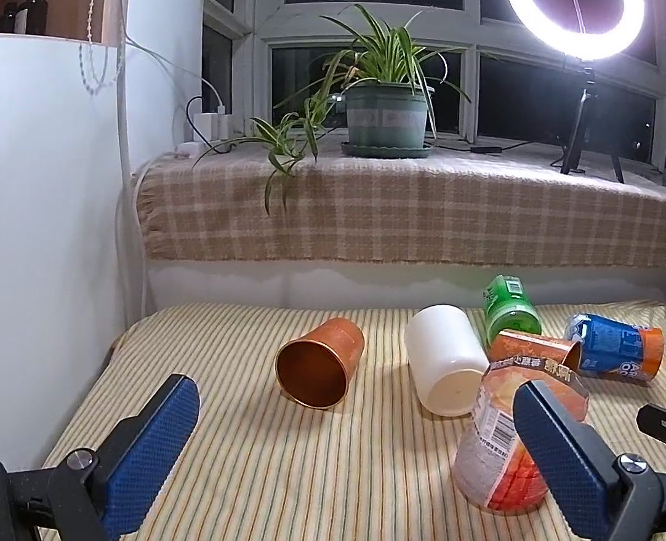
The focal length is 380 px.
1. Estimate, in the real 3D scene, the distance from the white cup at x=444, y=358 to the copper cup at x=318, y=361. Give it in inches. Use a full sentence.
The white cup at x=444, y=358 and the copper cup at x=318, y=361 sit about 5.2 inches from each other.
2. Distance, the spot at pixel x=423, y=426 to the potted plant at x=383, y=112? Give it in inches. Use a full sentence.
The spot at pixel x=423, y=426 and the potted plant at x=383, y=112 sit about 16.8 inches from each other.
3. please estimate depth for the striped tablecloth at x=327, y=506
Give it in inches. Use a full sentence.
The range from the camera to the striped tablecloth at x=327, y=506 is 9.3 inches.
